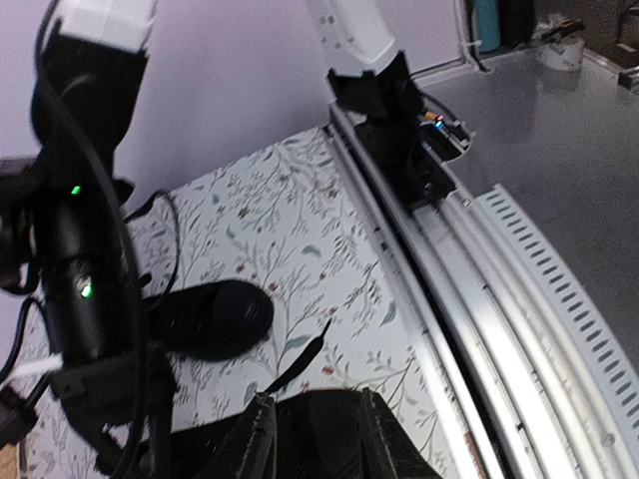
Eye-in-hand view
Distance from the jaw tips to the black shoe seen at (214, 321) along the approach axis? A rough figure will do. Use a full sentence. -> The axial distance from the jaws to the black shoe seen at (214, 321) is 18 centimetres.
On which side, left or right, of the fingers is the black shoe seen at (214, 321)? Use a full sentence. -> From the hand's current position, the black shoe seen at (214, 321) is to the left.
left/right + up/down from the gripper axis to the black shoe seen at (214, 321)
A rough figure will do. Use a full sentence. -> In the gripper's own frame, pointing the fingers straight at the black shoe seen at (214, 321) calls for a shift of 10 centimetres to the left and 12 centimetres down.
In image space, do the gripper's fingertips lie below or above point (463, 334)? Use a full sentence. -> In the image, the gripper's fingertips are below point (463, 334).
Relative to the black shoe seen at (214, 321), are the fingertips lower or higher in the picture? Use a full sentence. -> In the picture, the fingertips appear lower than the black shoe seen at (214, 321).
